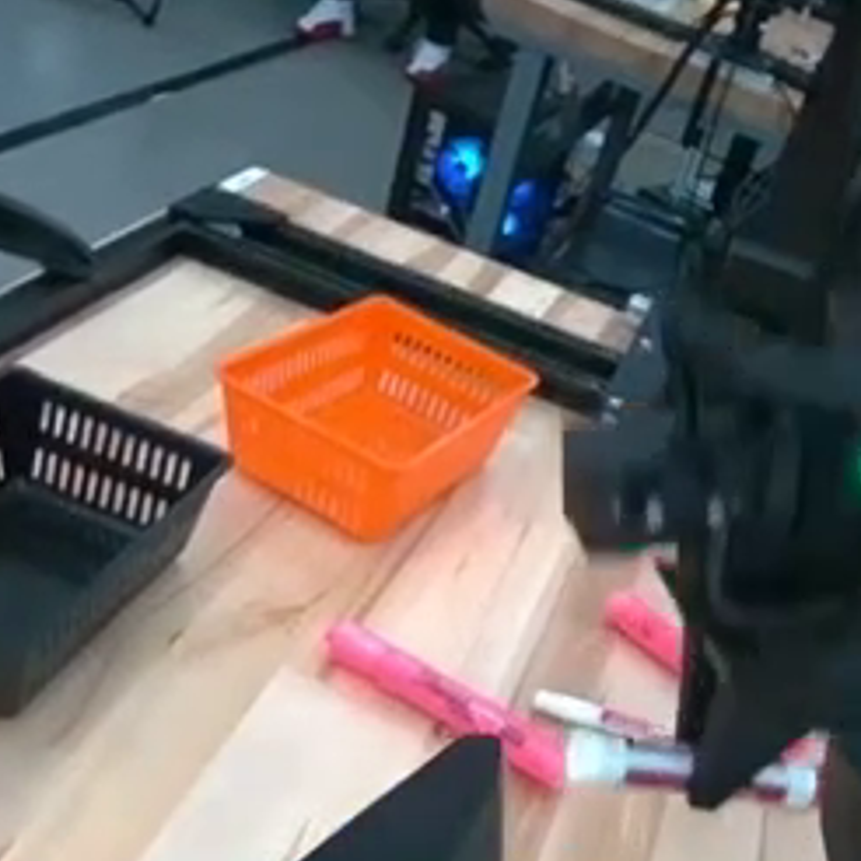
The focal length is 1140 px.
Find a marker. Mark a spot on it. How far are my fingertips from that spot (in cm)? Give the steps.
Where the fingertips would meet: at (675, 794), depth ≈ 11.0 cm
Marker: at (428, 691), depth ≈ 48.2 cm
Ahead = object depth − fingertip depth = 48.2 − 11.0 = 37.2 cm
Right of the fingertips ≈ -7.0 cm
Down from the fingertips ≈ 2.1 cm
Total distance = √(ahead² + right² + down²) = √(37.2² + (-7.0)² + 2.1²) = 37.9 cm
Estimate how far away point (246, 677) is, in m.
0.48
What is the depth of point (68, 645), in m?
0.43
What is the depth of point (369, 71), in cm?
411.2
